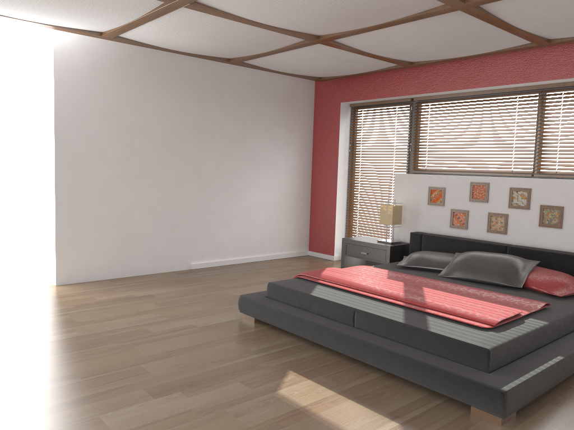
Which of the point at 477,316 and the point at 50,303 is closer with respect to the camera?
the point at 477,316

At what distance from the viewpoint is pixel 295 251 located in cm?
691

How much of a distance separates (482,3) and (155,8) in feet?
7.66

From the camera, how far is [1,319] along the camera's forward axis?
3.76 metres

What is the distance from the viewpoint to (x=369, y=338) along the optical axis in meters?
3.06

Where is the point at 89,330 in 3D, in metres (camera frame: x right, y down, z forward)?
(-1.43, 0.83, 3.60)

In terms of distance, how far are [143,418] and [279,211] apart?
444 cm

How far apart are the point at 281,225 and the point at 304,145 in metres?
1.16

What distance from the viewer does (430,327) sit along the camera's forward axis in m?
2.92

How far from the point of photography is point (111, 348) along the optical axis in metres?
3.26

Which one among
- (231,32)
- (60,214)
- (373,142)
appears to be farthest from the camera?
(373,142)

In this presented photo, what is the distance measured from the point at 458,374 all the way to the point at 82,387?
78.5 inches

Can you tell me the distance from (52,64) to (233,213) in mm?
2552

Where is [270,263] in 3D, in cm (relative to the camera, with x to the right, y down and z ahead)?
(-21, 62, 632)

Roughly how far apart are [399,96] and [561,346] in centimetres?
357

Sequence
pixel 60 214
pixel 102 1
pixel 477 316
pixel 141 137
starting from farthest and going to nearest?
pixel 141 137 > pixel 60 214 > pixel 102 1 > pixel 477 316

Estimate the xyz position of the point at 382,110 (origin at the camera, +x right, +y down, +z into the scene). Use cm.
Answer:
(121, -133, 631)

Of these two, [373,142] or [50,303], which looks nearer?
[50,303]

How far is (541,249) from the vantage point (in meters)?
4.43

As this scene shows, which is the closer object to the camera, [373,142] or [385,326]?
[385,326]

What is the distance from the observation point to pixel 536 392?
2588 mm

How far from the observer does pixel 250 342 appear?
3446 millimetres

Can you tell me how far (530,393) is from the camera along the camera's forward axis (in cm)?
254
